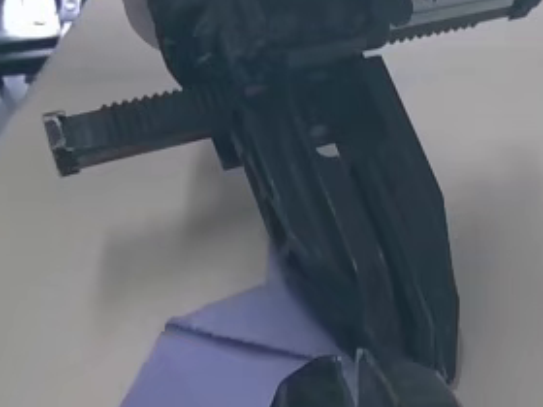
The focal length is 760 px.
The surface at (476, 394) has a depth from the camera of 157 millimeters.
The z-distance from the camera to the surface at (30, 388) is 163 millimeters.
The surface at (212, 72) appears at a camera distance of 174 millimeters.
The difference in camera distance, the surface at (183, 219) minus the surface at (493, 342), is 35 millimeters.
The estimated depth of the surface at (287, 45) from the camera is 152 millimeters.
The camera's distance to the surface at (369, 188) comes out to 159 millimeters.
